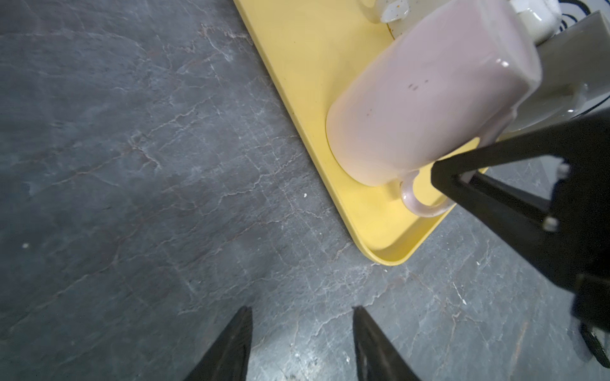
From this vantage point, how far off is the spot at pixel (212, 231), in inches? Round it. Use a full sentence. In camera coordinates, the spot at pixel (212, 231) has a depth of 5 in.
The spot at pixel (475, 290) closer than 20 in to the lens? Yes
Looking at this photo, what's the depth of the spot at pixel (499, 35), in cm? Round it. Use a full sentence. The spot at pixel (499, 35) appears at a camera distance of 9 cm.
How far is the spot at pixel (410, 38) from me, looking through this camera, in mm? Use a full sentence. The spot at pixel (410, 38) is at a depth of 112 mm.
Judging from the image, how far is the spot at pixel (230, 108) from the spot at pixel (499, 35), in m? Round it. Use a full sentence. The estimated distance from the spot at pixel (499, 35) to the spot at pixel (230, 108) is 0.14 m.
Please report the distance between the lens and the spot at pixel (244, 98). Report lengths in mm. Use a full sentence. In this image, the depth of the spot at pixel (244, 98) is roughly 150 mm.
